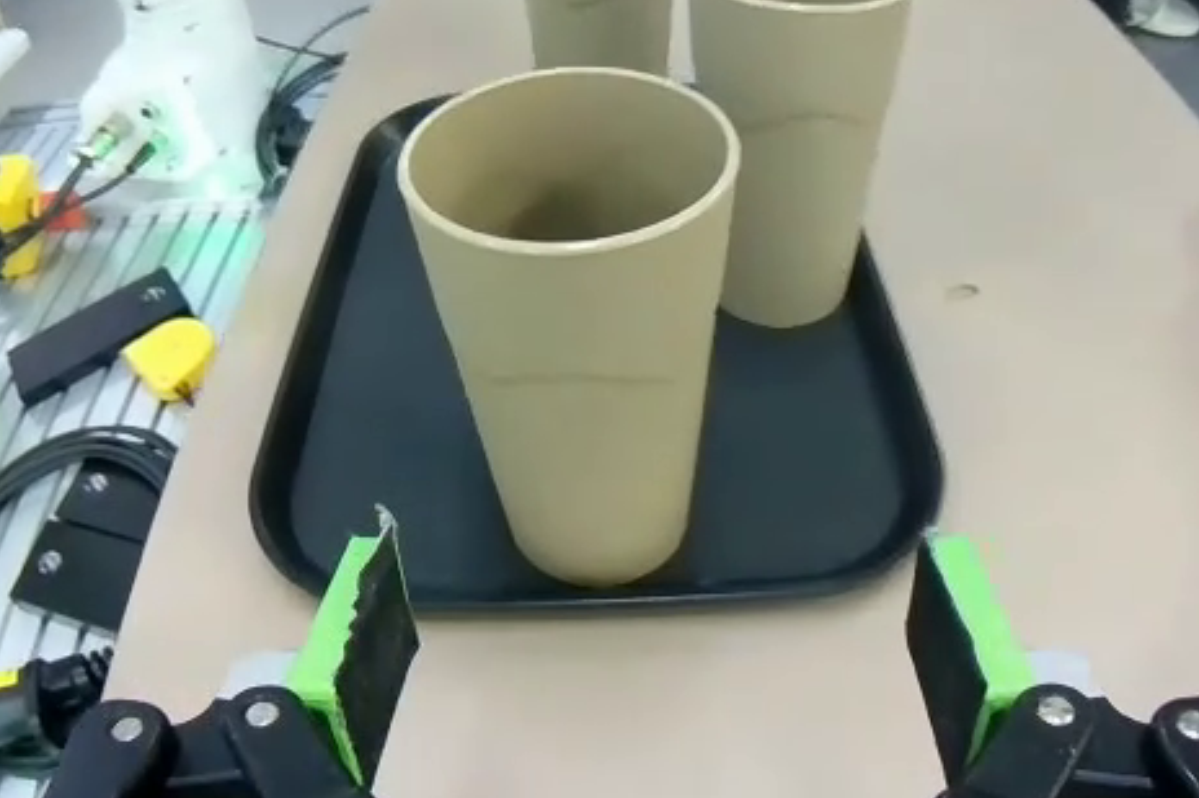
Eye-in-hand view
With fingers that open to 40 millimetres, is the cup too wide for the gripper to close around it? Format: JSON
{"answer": true}
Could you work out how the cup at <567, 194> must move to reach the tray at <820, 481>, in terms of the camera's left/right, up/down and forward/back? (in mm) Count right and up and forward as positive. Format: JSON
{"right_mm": 90, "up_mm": -101, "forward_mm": 60}
